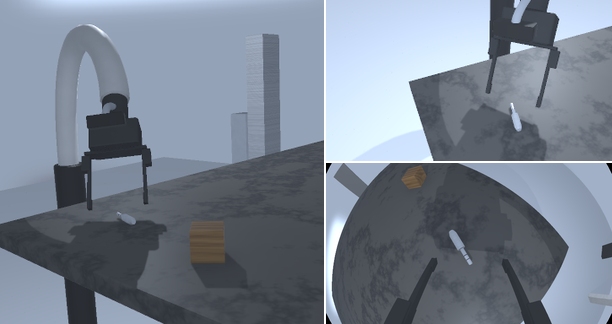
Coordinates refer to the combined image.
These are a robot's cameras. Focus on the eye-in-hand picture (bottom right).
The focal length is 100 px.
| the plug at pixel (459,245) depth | 0.156 m |
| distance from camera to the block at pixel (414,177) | 0.177 m |
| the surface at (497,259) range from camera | 0.160 m |
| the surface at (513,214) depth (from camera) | 0.176 m |
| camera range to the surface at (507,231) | 0.169 m |
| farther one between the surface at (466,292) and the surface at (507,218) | the surface at (507,218) |
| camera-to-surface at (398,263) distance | 0.171 m |
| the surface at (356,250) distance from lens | 0.194 m |
